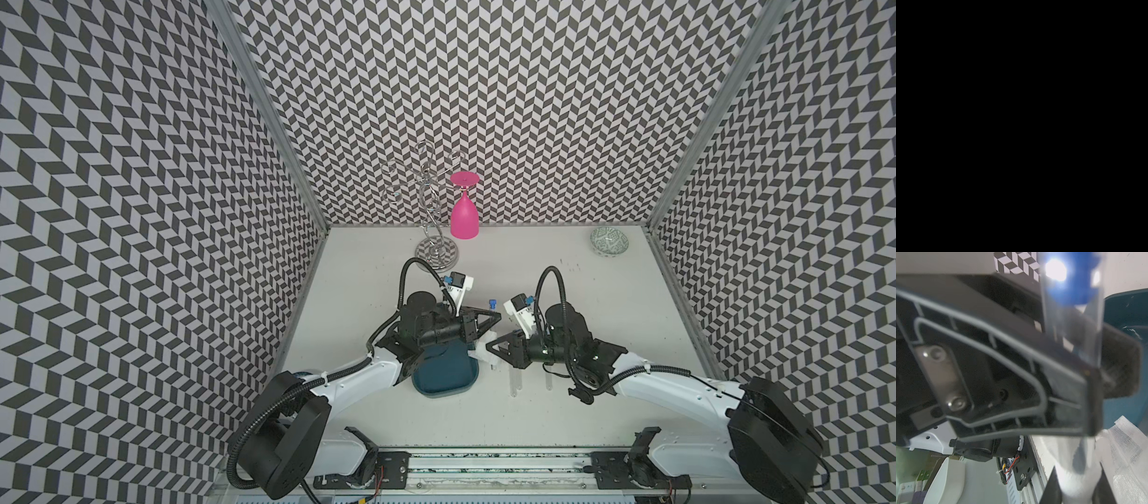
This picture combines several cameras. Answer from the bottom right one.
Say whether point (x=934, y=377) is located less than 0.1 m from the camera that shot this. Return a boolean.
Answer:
True
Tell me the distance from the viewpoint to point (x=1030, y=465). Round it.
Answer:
About 35 cm
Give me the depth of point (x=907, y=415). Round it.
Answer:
About 9 cm
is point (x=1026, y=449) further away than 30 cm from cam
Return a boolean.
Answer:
True
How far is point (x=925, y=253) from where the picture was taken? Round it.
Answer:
About 8 cm
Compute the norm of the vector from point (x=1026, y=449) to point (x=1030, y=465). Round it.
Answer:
About 4 cm
